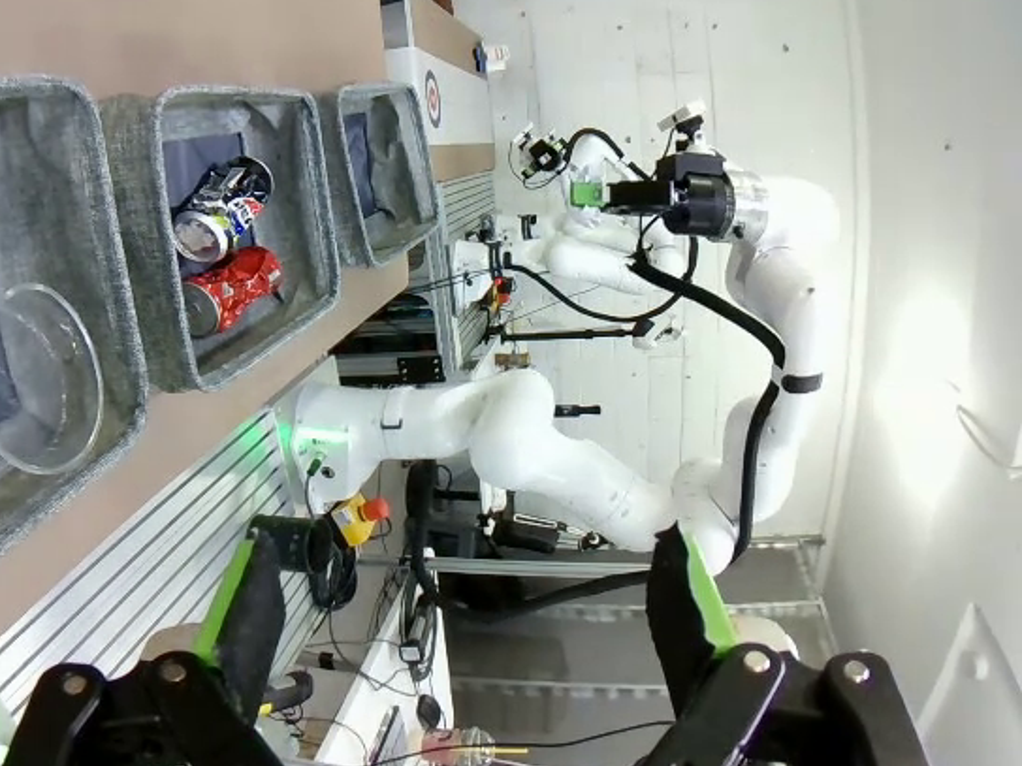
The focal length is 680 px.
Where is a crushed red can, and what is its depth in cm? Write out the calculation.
Pixel: (224, 288)
Edge pixels: (217, 268), (244, 313)
Apparent span = √((244 - 217)² + (313 - 268)²) = 52 px
Real span ≈ 4.6 cm
Depth = focal length × real span / apparent span = 680 × 4.6 / 52 = 60.2 cm
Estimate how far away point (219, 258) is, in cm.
55.0
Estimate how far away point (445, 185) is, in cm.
211.6
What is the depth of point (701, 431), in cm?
392.0
